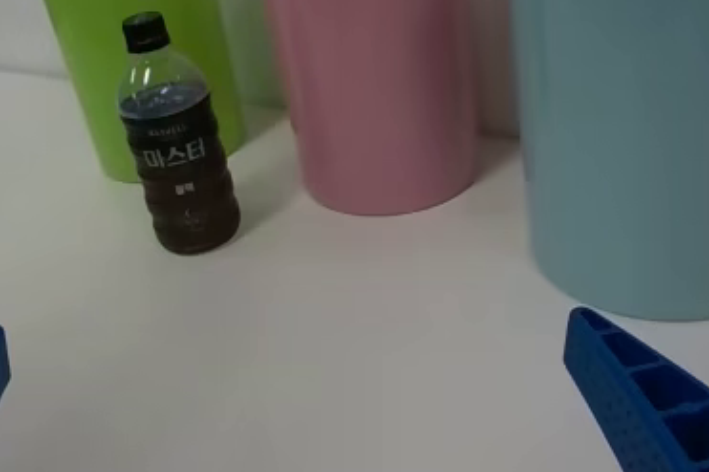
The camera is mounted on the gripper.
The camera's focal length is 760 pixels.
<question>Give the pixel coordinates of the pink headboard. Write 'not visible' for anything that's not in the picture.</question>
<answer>not visible</answer>
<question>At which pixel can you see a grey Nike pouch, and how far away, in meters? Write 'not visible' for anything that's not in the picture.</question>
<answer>not visible</answer>
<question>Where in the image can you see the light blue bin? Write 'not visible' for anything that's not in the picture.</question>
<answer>(644, 92)</answer>
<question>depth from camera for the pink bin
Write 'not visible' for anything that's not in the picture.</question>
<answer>0.516 metres</answer>
